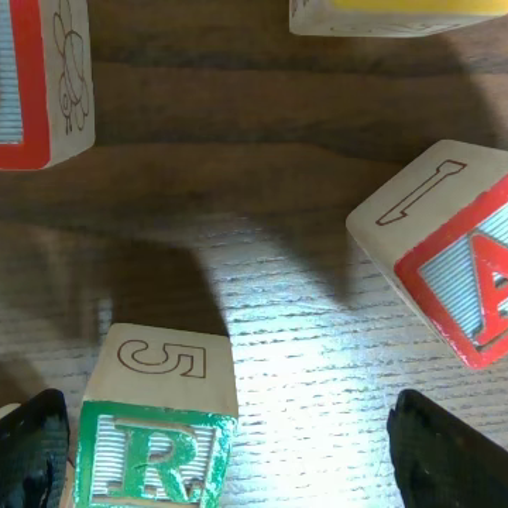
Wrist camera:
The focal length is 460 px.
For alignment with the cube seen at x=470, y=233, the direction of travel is right.
